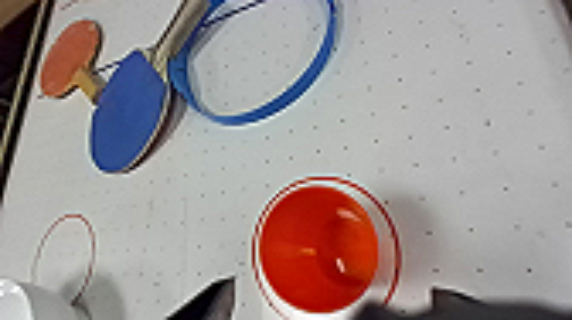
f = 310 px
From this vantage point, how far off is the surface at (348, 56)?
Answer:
I'd estimate 29.0cm.
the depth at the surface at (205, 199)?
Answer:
Roughly 32.0cm from the viewpoint.
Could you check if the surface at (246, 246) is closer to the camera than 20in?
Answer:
yes
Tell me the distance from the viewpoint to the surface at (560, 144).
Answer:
It's about 19.9cm away.
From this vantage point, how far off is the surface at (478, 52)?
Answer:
23.8cm or so.
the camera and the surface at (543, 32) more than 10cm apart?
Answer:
yes
